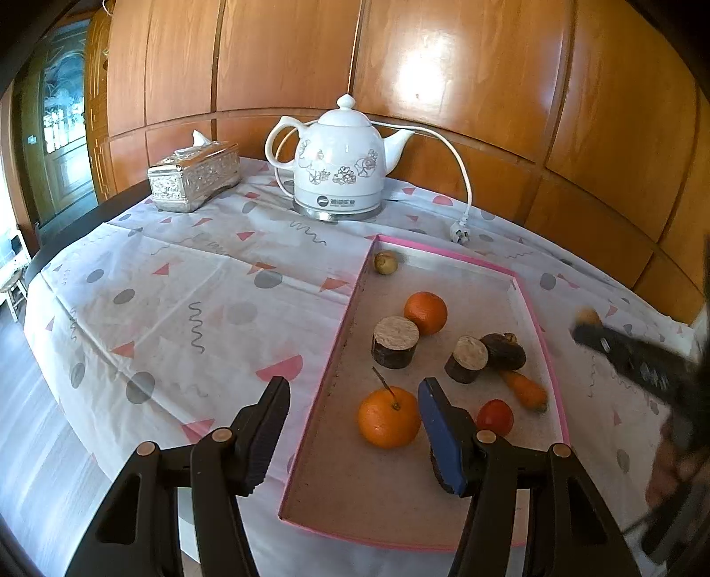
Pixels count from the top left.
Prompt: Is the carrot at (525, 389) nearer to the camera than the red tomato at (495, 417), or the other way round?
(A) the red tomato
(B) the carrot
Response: A

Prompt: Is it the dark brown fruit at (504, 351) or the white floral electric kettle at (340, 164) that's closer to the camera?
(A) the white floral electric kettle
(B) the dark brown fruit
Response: B

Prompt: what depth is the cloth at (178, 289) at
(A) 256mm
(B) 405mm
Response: A

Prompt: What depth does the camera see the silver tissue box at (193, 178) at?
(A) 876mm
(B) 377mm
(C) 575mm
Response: B

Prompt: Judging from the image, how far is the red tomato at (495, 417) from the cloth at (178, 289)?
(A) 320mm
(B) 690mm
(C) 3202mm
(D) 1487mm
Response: A

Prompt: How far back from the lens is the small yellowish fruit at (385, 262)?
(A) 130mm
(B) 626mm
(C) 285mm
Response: C

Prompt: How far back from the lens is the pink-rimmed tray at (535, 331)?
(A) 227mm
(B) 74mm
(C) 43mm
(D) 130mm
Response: A

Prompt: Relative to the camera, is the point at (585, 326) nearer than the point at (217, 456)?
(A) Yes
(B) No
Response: B

